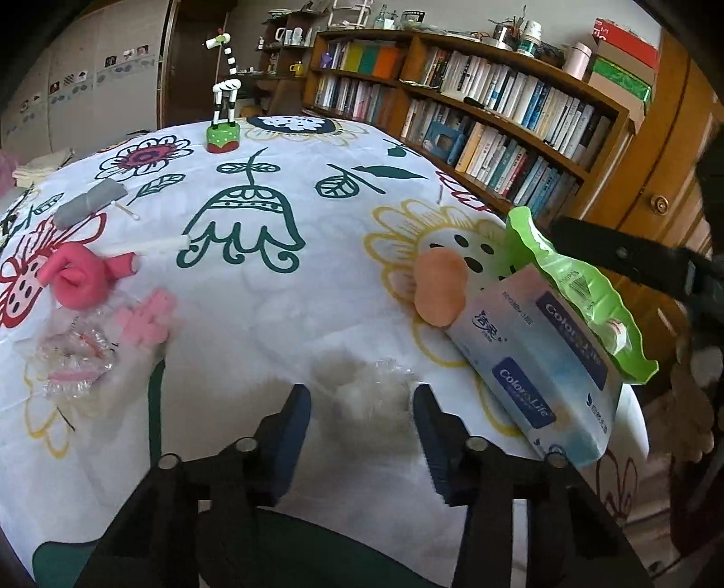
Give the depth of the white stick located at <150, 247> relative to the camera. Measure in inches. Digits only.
6.1
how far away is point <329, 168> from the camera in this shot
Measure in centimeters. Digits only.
28.6
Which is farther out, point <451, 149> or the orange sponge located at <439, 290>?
point <451, 149>
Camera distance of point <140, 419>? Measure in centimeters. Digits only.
9.6
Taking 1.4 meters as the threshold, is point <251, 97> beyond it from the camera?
Yes.
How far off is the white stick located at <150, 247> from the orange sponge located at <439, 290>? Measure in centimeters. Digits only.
20.4
